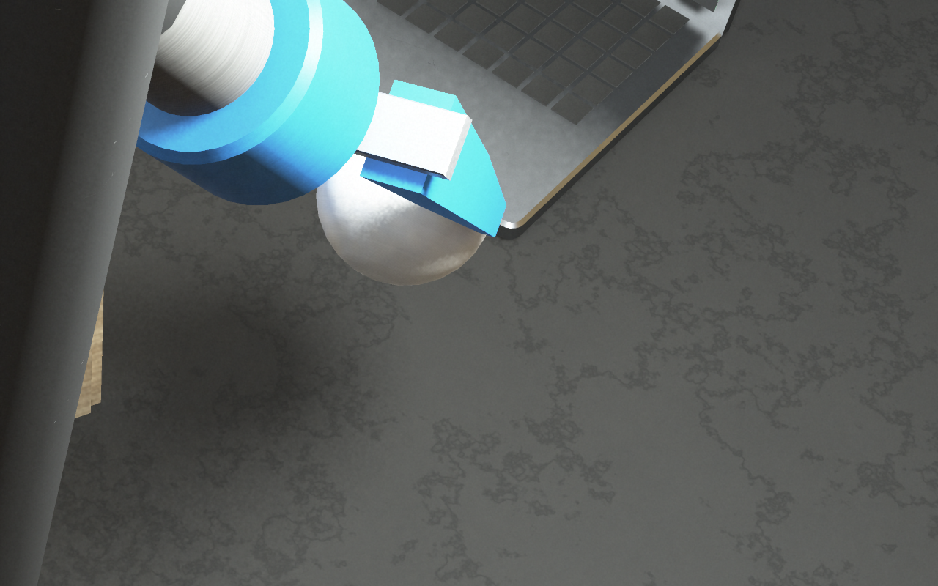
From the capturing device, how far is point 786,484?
0.956 m

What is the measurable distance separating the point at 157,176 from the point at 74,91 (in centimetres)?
59.1

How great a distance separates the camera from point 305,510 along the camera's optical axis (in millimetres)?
908

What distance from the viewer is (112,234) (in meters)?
0.481

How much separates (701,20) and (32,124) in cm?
74.4

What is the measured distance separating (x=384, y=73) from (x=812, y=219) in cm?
23.2

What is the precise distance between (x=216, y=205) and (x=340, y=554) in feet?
0.676

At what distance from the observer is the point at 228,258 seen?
99.3 centimetres

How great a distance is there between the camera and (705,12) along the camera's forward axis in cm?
113.3

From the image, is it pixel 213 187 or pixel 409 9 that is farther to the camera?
pixel 409 9

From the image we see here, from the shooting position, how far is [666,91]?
1.104m

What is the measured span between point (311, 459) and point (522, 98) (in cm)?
25.0

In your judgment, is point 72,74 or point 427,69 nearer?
point 72,74

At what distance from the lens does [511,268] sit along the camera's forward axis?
1.016 meters

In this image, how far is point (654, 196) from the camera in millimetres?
1062

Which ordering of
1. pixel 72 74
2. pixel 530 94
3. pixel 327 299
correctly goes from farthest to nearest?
pixel 530 94
pixel 327 299
pixel 72 74

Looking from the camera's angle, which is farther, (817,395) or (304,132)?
(817,395)

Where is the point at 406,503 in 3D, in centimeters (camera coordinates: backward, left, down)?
(-91.8, 2.8, 9.3)

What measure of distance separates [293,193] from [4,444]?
0.183m

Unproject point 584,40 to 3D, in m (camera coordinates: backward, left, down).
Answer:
(-1.112, -0.062, -0.135)

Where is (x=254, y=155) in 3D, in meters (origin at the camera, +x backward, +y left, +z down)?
(-0.619, 0.064, -0.041)

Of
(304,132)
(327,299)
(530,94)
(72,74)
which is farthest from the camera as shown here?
(530,94)

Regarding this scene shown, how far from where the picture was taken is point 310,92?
614mm
